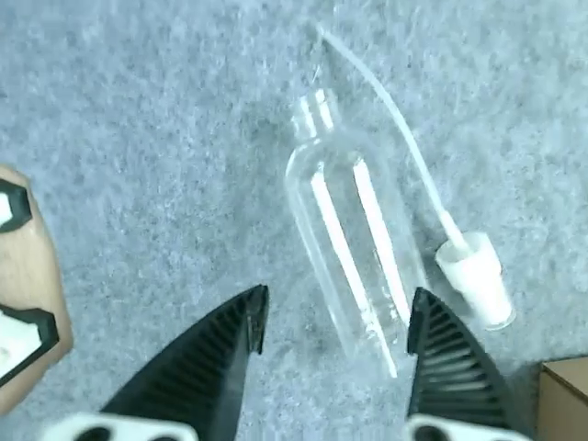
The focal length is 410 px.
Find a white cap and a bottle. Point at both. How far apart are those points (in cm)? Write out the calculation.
White cap: at (472, 273), depth ≈ 17.3 cm
Bottle: at (344, 193), depth ≈ 18.2 cm
Gap across the image ≈ 6.3 cm
Depth gap = 18.2 − 17.3 = 0.9 cm
Total distance = √(gap across the image² + depth gap²) = √(6.3² + 0.9²) = 6.4 cm
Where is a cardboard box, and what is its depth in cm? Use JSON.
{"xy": [562, 422], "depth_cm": 19.0}
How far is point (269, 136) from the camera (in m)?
0.175
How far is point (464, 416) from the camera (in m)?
0.080
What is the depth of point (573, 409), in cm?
18.2
